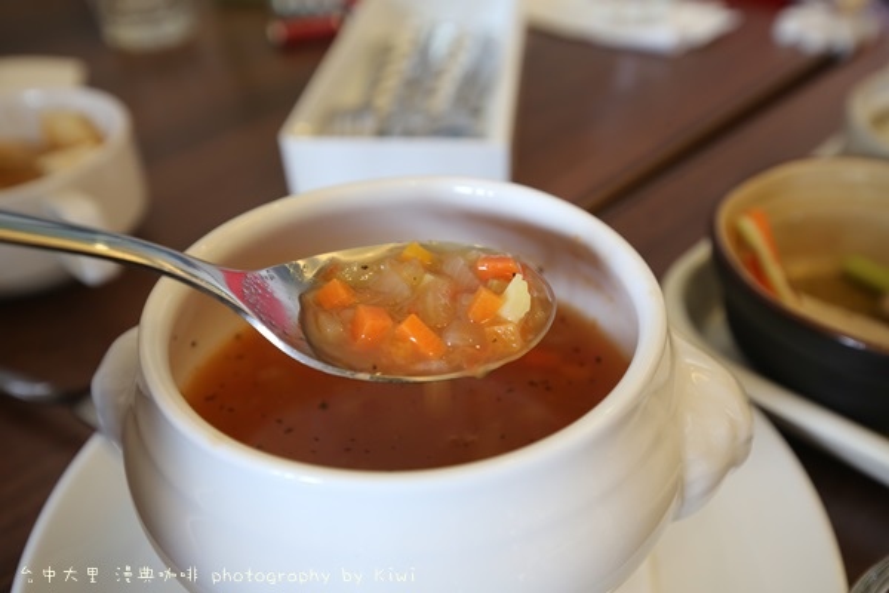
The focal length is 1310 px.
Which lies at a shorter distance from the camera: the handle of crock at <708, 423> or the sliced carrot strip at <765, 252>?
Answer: the handle of crock
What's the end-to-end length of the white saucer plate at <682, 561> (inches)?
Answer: 6.6 in
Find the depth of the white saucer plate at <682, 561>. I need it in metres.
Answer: 0.270 m
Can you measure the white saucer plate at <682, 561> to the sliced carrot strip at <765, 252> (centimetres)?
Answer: 11.8 cm
